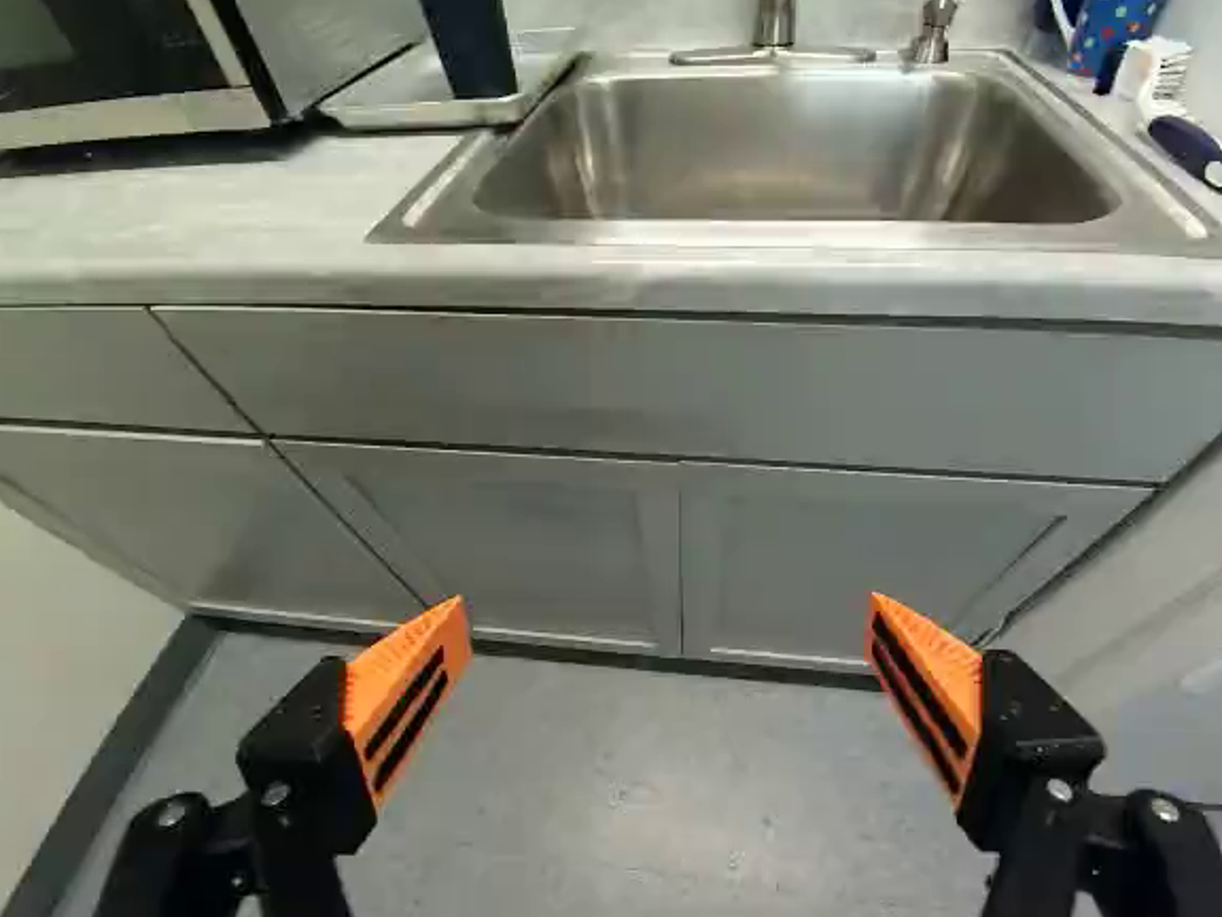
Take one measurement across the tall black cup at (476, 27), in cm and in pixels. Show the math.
Real size ≈ 7.3 cm
Opposite edges: (433, 35), (506, 22)
Size in the image = √((506 − 433)² + (35 − 22)²) = 74 px
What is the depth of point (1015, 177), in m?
0.504
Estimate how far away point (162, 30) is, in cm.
42.5
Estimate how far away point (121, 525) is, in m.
0.771
